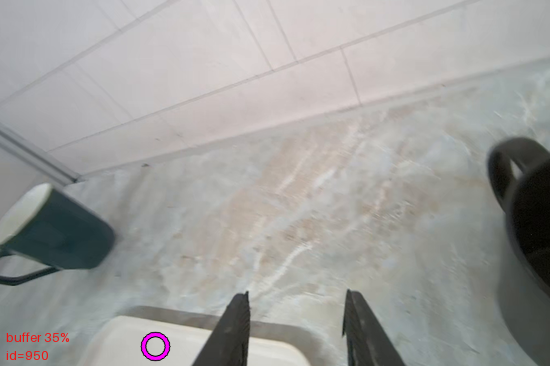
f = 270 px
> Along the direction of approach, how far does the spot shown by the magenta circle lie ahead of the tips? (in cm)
I'd say 10.3 centimetres.
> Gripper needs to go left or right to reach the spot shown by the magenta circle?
Left.
